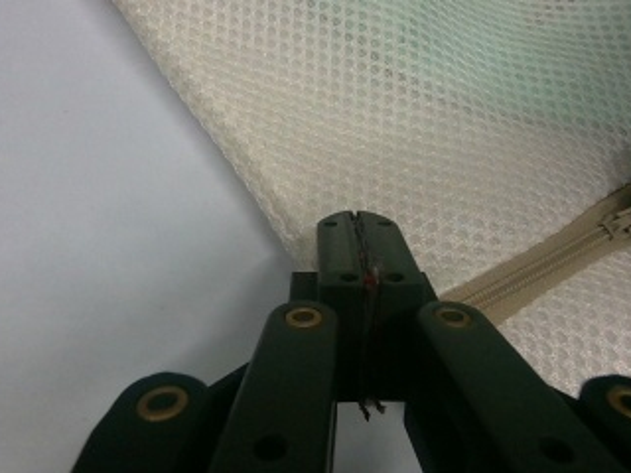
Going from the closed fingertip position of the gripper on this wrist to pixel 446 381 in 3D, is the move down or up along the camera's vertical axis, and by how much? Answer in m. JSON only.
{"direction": "down", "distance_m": 0.018}

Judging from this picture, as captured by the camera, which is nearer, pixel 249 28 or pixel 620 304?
pixel 620 304

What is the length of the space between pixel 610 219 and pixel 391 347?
0.09m

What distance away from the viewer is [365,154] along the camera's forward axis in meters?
0.13

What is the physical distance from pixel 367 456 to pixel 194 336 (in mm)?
51

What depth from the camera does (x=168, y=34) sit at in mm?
142

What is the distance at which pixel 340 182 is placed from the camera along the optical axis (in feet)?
0.42

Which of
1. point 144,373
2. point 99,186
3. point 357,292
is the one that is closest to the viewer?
point 357,292

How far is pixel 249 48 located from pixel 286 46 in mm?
12

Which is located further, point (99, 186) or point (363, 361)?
point (99, 186)

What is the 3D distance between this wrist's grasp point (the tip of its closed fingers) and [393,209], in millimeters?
16

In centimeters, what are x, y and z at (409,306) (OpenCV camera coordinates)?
(1.7, 1.2, 7.6)

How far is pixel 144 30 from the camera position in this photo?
0.14m

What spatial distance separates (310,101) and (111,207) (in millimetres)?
69

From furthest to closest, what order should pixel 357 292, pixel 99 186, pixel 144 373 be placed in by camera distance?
pixel 99 186
pixel 144 373
pixel 357 292

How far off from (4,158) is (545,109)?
17.0 centimetres

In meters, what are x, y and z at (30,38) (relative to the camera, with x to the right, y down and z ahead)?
(-0.098, -0.068, 0.146)

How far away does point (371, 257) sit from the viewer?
84mm

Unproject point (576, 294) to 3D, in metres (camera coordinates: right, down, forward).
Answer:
(0.064, 0.014, 0.104)

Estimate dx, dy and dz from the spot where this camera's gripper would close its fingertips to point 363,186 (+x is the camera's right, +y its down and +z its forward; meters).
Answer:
(0.005, -0.017, 0.014)

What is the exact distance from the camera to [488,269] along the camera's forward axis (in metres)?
0.10

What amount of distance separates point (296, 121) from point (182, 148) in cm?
3.6

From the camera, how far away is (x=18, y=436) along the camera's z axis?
0.10 meters

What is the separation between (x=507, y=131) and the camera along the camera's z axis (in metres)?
0.14

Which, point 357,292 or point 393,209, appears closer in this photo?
point 357,292

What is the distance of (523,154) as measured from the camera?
133mm

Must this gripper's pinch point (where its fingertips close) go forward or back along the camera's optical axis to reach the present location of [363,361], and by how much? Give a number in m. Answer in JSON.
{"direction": "back", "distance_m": 0.035}
